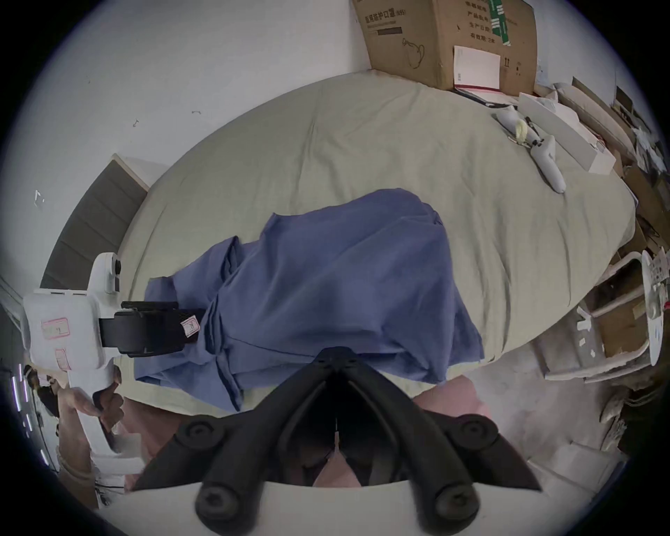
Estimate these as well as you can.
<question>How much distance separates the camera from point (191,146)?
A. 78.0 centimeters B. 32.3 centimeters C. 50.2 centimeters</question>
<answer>A.</answer>
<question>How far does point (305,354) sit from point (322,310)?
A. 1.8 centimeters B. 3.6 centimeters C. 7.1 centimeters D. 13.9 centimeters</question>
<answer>B.</answer>
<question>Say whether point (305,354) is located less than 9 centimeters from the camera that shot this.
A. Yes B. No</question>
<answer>B.</answer>
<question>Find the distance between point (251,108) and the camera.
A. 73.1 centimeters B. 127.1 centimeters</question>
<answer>A.</answer>
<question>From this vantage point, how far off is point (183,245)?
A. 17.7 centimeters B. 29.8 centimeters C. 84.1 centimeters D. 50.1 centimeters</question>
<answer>B.</answer>
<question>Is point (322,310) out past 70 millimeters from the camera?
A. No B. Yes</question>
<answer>B.</answer>
